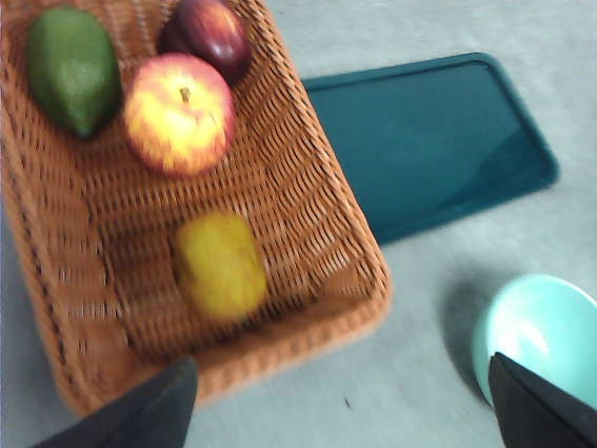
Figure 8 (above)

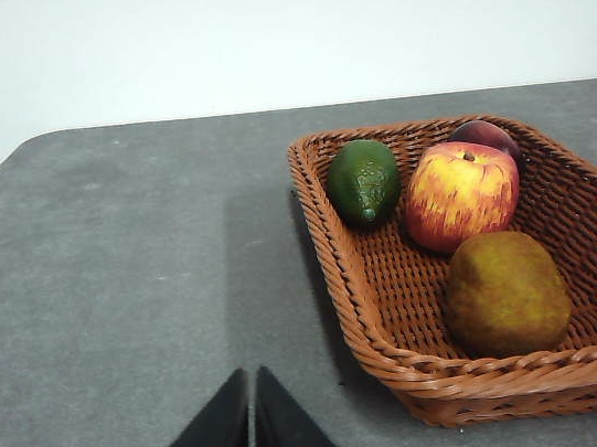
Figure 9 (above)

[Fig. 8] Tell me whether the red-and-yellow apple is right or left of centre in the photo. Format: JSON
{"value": "left"}

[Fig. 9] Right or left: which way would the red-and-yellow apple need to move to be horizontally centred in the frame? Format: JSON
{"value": "left"}

